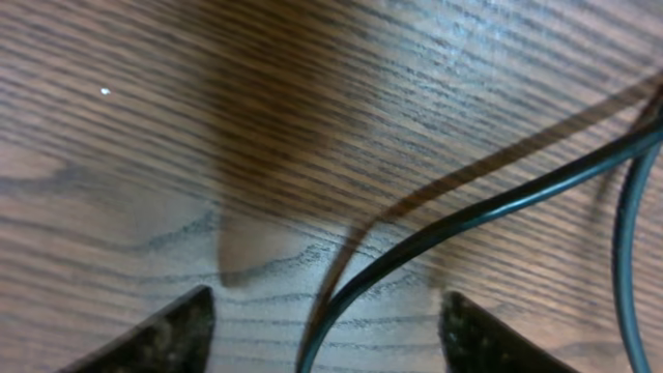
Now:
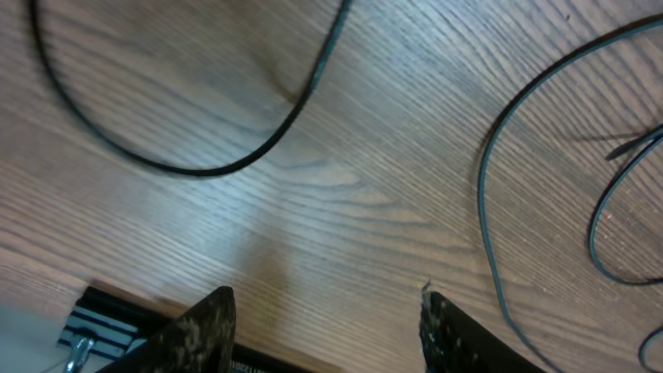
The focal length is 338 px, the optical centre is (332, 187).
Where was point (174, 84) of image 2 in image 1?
out of view
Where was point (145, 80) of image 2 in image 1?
out of view
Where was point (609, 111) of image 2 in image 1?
out of view
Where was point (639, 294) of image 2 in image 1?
out of view
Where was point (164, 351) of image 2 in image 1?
on the gripper
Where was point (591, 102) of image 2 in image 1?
out of view
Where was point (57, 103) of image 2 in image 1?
out of view
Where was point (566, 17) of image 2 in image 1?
out of view
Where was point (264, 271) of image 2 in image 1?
out of view
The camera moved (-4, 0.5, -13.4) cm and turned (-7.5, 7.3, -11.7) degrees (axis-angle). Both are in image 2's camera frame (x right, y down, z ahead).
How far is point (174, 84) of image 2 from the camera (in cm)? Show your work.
Match in image 1: out of view, so can't triangulate
Estimated depth ≈ 19.6 cm
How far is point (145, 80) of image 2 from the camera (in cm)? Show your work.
Match in image 1: out of view, so can't triangulate
Estimated depth ≈ 19.5 cm
